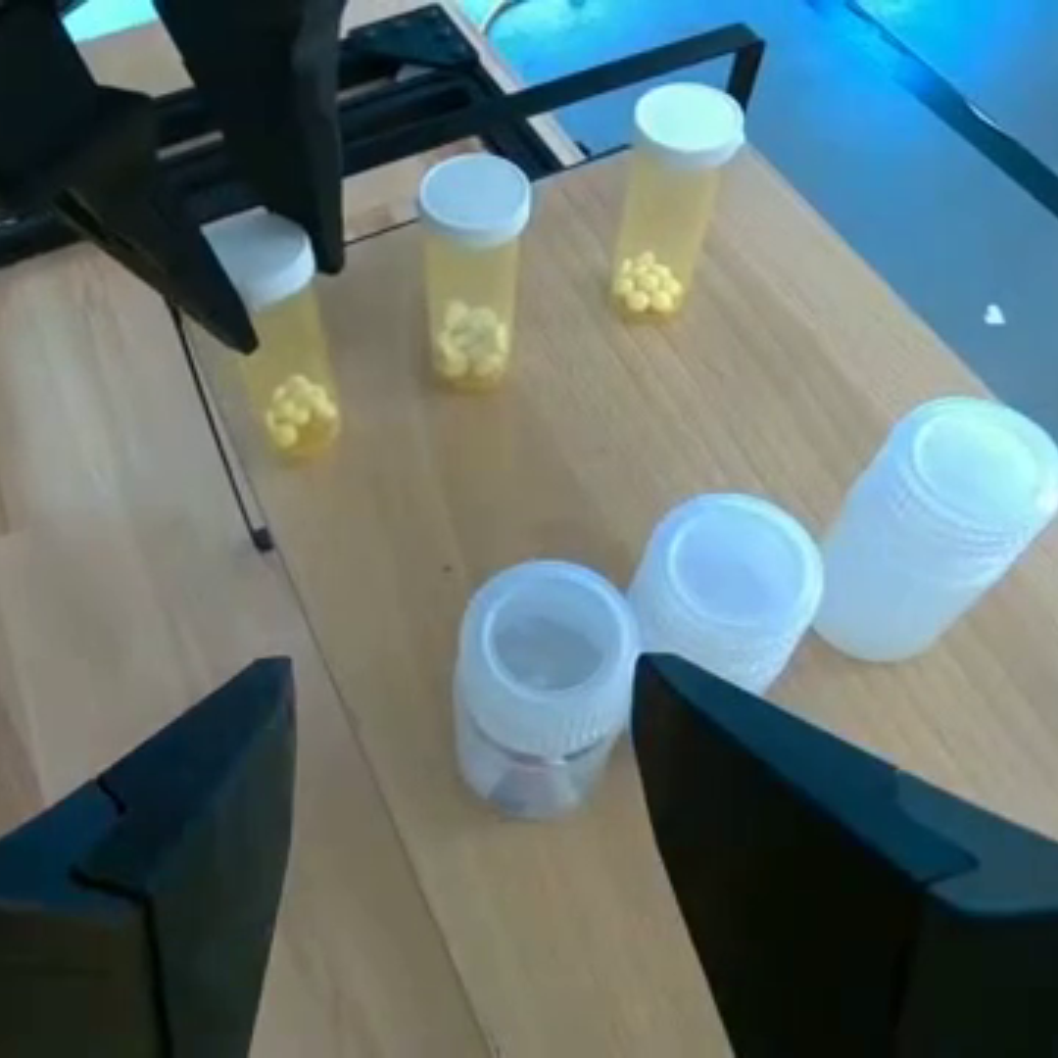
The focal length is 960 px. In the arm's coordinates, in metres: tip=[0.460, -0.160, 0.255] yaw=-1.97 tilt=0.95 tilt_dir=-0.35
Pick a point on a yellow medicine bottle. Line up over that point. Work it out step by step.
Yellow medicine bottle: pixel (686, 119)
Spot straight below the gripper: (477, 908)
Offset right in the picture ≈ 0.060 m
Offset up in the picture ≈ 0.171 m
Picture right, in the arm's axes = (cos(yaw), sin(yaw)) = (cos(-1.97), sin(-1.97)) = (-0.389, -0.921)
Picture up, in the arm's axes = (-sin(yaw), cos(yaw)) = (0.921, -0.389)
Move = offset right · picture right + offset up · picture up = 0.060 · (-0.389, -0.921) + 0.171 · (0.921, -0.389) = (0.134, -0.122) m
Goal = tip + move = (0.460, -0.160) + (0.134, -0.122) = (0.594, -0.282) m
Distance to move = √(0.134² + (-0.122)²) = 0.181 m
Lined up before the move (within 0.02 m)? 0.181 ≥ 0.02, so no
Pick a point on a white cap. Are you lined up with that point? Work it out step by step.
White cap: pixel (477, 189)
Spot straight below the gripper: (477, 908)
Offset right in the picture ≈ 0.008 m
Offset up in the picture ≈ 0.149 m
Picture right, in the arm's axes = (cos(yaw), sin(yaw)) = (cos(-1.97), sin(-1.97)) = (-0.389, -0.921)
Picture up, in the arm's axes = (-sin(yaw), cos(yaw)) = (0.921, -0.389)
Move = offset right · picture right + offset up · picture up = 0.008 · (-0.389, -0.921) + 0.149 · (0.921, -0.389) = (0.134, -0.065) m
Goal = tip + move = (0.460, -0.160) + (0.134, -0.065) = (0.594, -0.225) m
Distance to move = √(0.134² + (-0.065)²) = 0.149 m
Lined up (within 0.02 m)? 0.149 ≥ 0.02, so no
